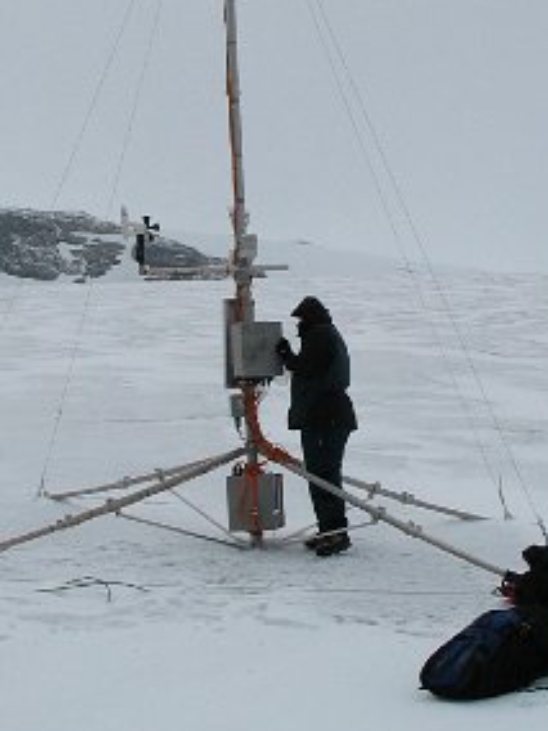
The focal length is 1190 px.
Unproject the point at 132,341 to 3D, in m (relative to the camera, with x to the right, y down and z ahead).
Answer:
(-2.68, -0.48, 22.79)

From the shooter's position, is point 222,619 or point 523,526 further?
point 523,526

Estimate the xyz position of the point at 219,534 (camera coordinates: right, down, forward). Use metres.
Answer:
(-0.39, 1.22, 9.00)

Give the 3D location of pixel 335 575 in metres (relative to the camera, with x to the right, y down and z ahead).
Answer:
(0.40, 1.33, 7.86)

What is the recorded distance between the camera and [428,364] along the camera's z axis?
63.2 ft

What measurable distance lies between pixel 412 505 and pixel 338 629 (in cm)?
313

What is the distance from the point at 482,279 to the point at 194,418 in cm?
3363

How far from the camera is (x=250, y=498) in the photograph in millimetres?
8491

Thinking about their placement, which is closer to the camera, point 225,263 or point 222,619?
point 222,619

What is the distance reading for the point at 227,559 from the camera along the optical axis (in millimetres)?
8173

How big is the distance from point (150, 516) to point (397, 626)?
3337 millimetres

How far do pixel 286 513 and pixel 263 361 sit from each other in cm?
184

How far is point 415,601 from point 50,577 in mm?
2208

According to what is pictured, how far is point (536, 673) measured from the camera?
5.67 meters

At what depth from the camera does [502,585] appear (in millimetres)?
7173

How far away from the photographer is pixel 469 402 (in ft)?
50.1

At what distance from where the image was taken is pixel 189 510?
974cm

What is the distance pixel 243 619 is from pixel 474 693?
163cm

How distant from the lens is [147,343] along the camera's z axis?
2234 centimetres

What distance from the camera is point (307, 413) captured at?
8488 mm
